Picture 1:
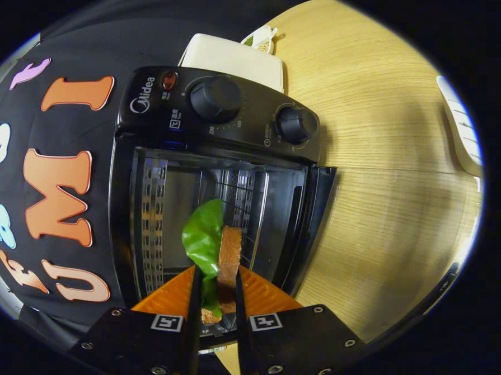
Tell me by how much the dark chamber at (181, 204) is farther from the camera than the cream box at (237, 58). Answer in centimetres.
14.7 centimetres

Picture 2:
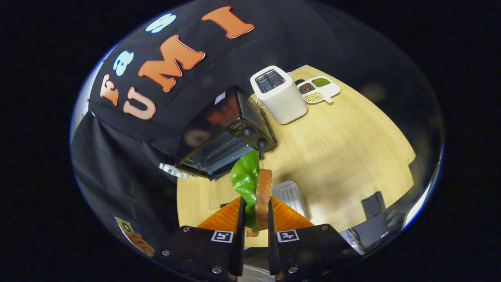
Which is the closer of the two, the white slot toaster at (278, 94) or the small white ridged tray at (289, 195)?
The small white ridged tray

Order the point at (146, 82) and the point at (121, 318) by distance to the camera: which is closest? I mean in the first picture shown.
The point at (121, 318)

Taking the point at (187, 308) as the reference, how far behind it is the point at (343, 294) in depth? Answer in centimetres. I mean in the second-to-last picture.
6.5 centimetres

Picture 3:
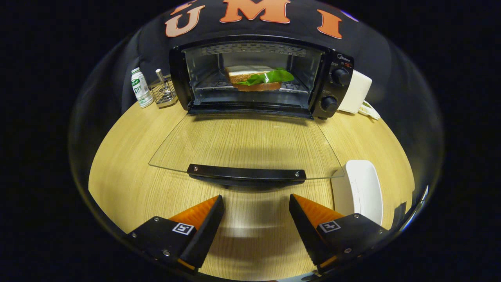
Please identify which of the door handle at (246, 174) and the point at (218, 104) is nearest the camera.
The door handle at (246, 174)

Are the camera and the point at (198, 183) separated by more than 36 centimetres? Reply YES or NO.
NO

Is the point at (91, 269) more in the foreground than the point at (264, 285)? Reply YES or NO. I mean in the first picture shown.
NO

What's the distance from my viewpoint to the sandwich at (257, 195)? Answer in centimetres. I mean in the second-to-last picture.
12.3 centimetres

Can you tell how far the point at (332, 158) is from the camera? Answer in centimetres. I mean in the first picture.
18.3 centimetres

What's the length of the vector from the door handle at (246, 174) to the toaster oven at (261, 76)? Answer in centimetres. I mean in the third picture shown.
16.7 centimetres

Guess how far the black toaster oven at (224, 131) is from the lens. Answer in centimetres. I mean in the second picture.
30.4 centimetres

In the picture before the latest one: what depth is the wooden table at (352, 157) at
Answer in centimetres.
25.6 centimetres

